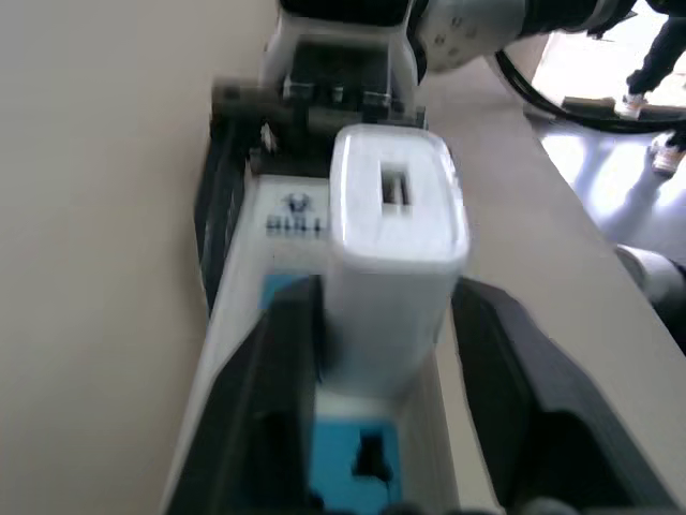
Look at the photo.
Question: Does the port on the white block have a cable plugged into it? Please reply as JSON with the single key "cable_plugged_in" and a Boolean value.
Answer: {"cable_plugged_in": false}

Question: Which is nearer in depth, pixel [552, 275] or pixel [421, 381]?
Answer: Pixel [421, 381]

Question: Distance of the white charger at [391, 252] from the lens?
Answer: Roughly 0.074m

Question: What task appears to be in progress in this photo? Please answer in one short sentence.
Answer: A gripper appears to be picking up or placing a white charger.

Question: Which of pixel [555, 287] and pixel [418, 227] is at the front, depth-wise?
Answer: Pixel [418, 227]

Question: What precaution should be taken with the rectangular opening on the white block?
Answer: Keep it dry and clean.

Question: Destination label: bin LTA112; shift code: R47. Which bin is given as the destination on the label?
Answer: Bin LTA112

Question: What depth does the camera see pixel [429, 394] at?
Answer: Roughly 0.098m

